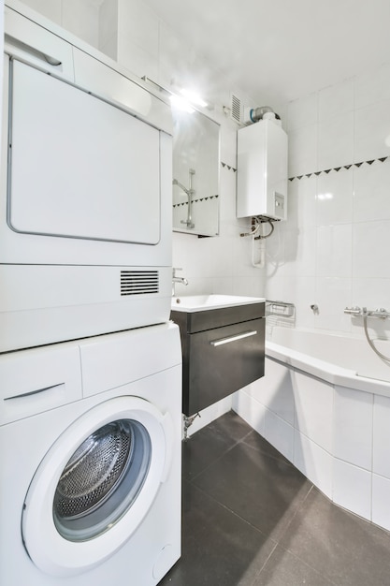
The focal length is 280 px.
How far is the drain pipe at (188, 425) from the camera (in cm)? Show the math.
Endpoints: (185, 415), (184, 440)
Real size ~ 15.5 cm
Size in the image = sqrt((185 - 184)**2 + (440 - 415)**2) = 25 px
Depth = focal length * real size / size in the image = 280 * 15.5 / 25 = 173.6 cm
